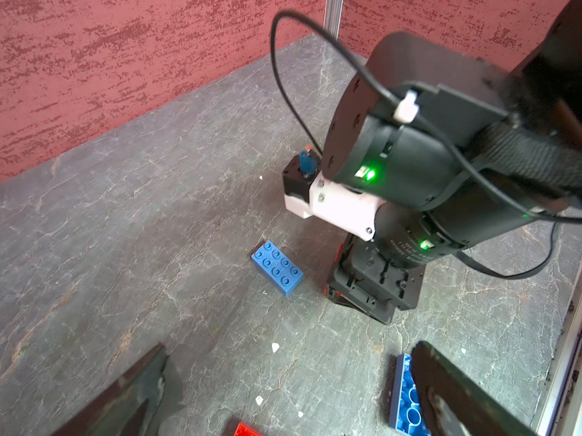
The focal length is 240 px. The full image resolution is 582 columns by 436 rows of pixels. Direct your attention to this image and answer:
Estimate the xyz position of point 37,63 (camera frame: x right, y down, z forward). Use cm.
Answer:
(-36.3, -20.7, 34.9)

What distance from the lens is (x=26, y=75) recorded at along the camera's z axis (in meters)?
0.349

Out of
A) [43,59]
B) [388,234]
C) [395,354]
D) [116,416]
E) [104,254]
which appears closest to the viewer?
[116,416]

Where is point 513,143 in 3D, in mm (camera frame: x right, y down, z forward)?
(96, -30, 105)

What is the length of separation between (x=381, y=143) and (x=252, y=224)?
0.268m

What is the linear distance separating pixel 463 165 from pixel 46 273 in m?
0.450

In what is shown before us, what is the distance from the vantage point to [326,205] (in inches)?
8.22

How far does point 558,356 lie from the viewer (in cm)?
28.3

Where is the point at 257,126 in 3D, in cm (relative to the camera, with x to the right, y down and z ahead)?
(-6.5, -16.6, 47.6)

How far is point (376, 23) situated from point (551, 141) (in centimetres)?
68.8

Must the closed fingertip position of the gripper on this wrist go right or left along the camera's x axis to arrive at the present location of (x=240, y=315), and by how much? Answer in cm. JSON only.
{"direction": "left", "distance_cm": 6.0}

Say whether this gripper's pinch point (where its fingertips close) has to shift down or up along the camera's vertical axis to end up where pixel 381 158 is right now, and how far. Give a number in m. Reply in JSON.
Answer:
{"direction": "up", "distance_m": 0.077}

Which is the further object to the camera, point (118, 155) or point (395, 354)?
point (118, 155)

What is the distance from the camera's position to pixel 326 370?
268 mm

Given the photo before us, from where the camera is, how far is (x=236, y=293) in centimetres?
30.9

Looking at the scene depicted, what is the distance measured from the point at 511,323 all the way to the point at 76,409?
48.8 cm

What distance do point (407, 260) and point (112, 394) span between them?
0.189 m

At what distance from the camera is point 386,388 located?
0.262 meters

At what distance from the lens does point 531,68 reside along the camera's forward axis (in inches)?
5.27

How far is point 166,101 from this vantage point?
0.511 meters

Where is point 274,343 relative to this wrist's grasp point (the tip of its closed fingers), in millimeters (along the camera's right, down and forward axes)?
(-19, 84, 185)

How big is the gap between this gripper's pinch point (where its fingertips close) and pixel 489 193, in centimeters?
12.1

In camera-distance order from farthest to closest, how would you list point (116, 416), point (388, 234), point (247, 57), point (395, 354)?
point (247, 57), point (395, 354), point (388, 234), point (116, 416)

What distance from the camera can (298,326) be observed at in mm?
290

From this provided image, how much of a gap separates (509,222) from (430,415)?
0.104 metres

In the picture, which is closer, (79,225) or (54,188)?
(79,225)

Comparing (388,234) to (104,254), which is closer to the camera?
(388,234)
